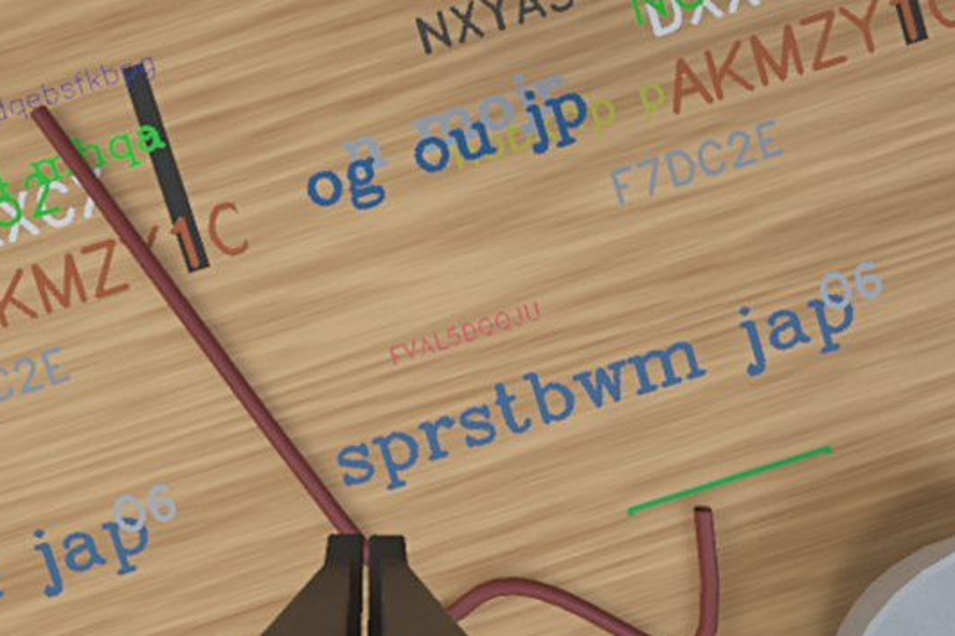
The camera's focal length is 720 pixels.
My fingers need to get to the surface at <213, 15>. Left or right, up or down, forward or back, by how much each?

58mm to the left, 142mm up, 141mm forward

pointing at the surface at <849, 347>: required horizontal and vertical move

186mm to the right, 16mm up

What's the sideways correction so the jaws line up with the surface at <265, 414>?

39mm to the left

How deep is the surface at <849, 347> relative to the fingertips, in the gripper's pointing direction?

~140mm

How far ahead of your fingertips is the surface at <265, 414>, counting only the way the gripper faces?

~135mm

